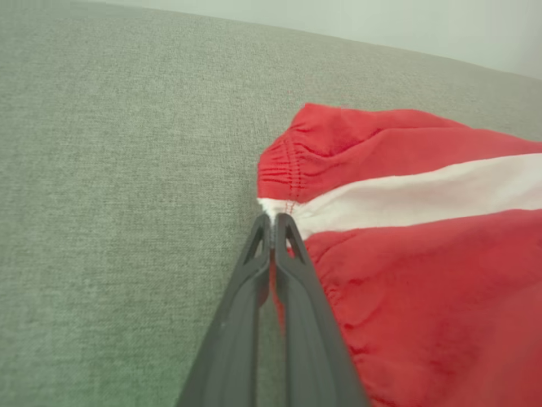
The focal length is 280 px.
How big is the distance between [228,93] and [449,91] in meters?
0.223

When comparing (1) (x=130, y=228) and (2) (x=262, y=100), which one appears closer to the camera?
(1) (x=130, y=228)

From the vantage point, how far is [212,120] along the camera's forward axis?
169mm

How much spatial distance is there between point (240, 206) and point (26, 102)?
0.136 m

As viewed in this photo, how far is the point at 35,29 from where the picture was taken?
19.4 centimetres

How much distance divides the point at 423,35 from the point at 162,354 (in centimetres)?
61.3

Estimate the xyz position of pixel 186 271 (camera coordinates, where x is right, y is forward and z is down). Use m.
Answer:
(-0.036, 0.115, 0.029)

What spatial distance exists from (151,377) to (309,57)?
0.262 metres

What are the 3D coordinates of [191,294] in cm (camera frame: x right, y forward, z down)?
(-3.3, 11.1, 3.8)

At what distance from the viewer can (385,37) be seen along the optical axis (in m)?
0.484

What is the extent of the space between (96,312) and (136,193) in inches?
2.16

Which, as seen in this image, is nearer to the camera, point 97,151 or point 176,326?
point 176,326

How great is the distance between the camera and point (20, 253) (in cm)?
10.6

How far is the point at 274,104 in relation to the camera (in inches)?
7.52

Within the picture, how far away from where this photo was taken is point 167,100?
0.561 ft

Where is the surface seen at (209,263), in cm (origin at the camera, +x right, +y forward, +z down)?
(-2.7, 11.9, 2.7)

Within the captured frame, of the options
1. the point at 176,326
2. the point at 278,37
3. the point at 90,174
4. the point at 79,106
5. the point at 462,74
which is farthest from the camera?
the point at 462,74

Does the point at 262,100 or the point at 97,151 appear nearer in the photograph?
the point at 97,151

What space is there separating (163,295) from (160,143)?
0.083 meters

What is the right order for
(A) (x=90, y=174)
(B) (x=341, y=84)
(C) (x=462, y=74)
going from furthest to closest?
(C) (x=462, y=74) → (B) (x=341, y=84) → (A) (x=90, y=174)

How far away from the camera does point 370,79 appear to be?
0.808 feet

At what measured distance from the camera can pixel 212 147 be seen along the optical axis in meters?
0.156

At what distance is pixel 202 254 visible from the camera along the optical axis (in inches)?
4.76
